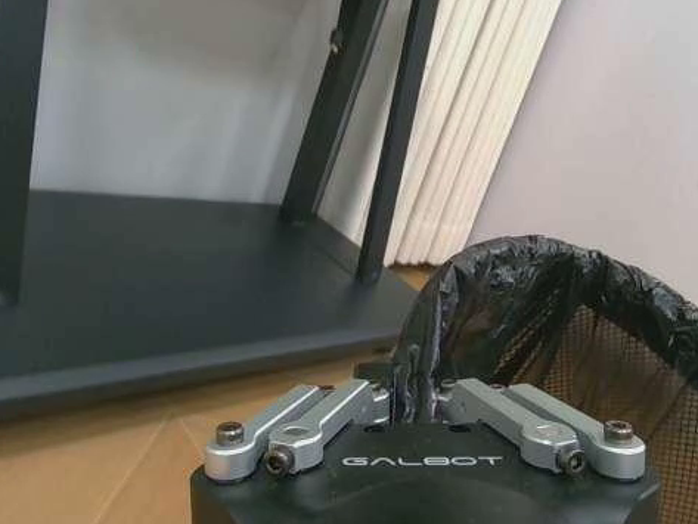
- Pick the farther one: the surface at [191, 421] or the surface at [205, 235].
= surface at [205, 235]
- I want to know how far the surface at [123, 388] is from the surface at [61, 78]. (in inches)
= 19.7
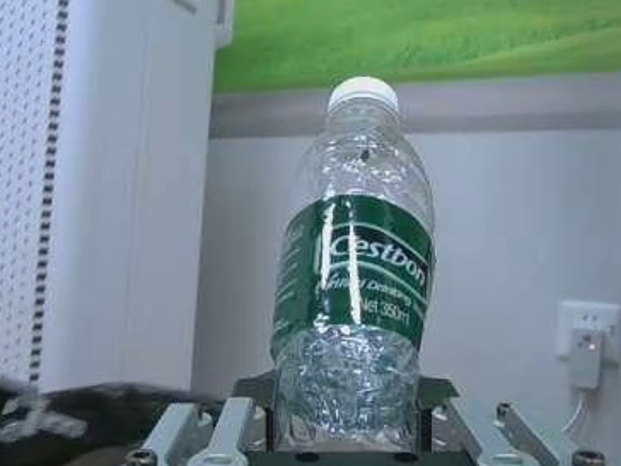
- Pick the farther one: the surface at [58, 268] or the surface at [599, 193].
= surface at [599, 193]
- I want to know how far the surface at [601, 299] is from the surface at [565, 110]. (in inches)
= 11.3
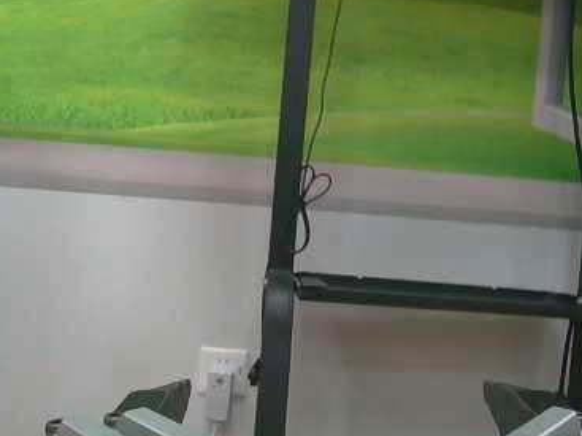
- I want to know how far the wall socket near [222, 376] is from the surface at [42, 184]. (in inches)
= 18.2
